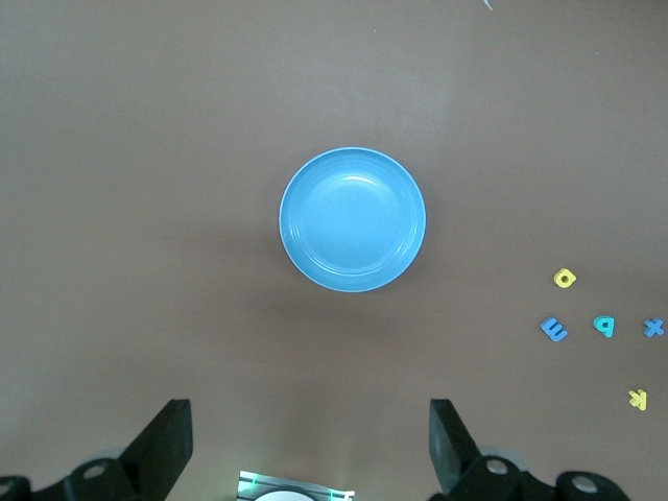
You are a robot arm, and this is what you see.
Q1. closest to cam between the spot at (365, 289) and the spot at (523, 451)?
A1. the spot at (365, 289)

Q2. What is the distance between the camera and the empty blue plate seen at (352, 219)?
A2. approximately 22.1 inches

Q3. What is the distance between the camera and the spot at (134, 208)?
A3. approximately 22.4 inches

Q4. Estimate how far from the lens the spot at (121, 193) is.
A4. approximately 22.2 inches

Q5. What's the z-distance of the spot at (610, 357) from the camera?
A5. approximately 24.1 inches

